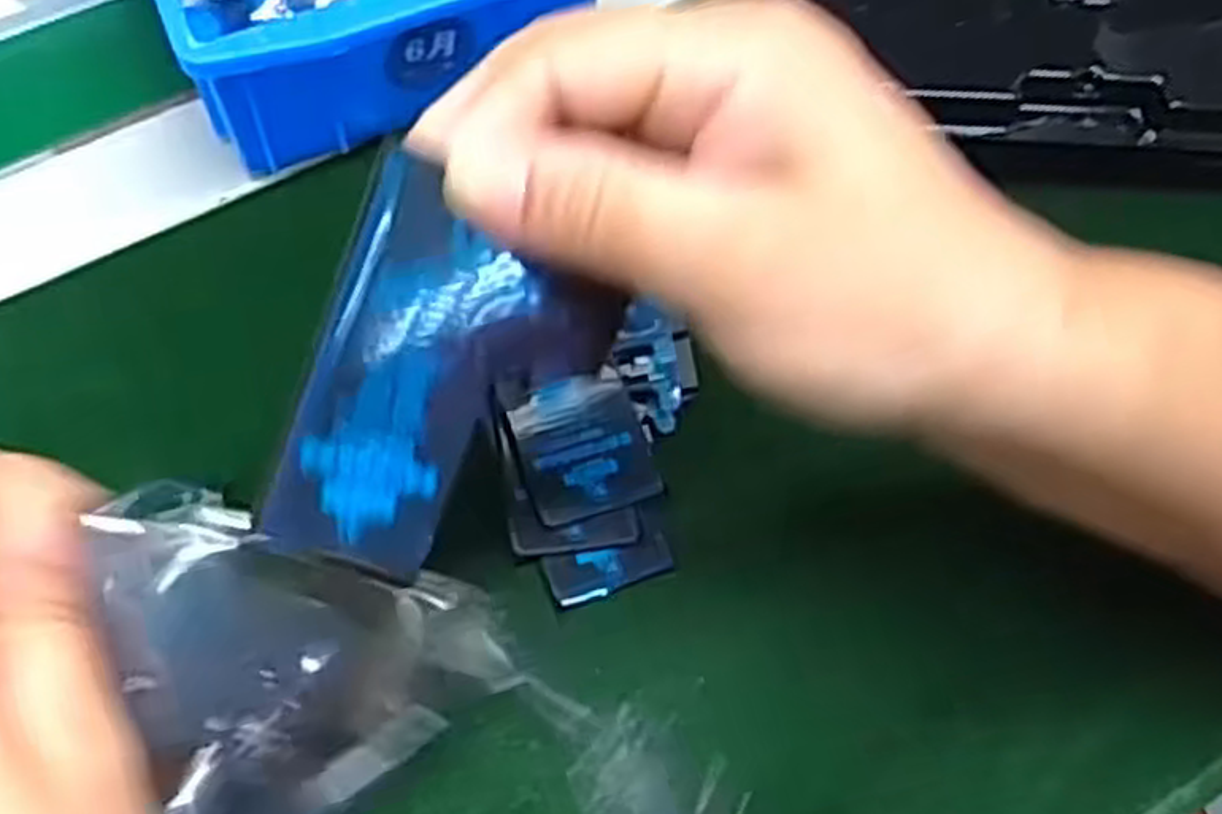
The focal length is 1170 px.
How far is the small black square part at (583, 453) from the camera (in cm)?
32.6
